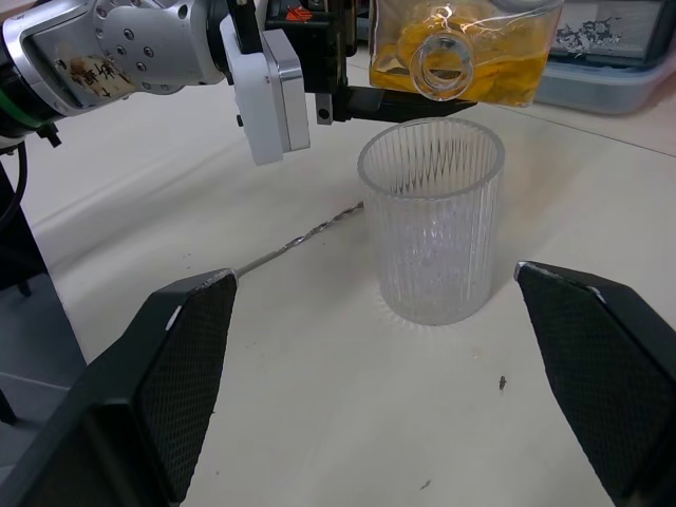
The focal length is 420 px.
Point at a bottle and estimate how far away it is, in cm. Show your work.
Location: (470, 50)
Edges: (371, 53), (547, 53)
Span in pixels = 547 - 371 = 176 px
Real span ≈ 8.3 cm
Distance from the camera = focal length × real span / span in pixels = 420 × 8.3 / 176 = 19.8 cm
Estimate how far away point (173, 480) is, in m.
0.07
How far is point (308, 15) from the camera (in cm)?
19.2
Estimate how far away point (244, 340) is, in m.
0.25
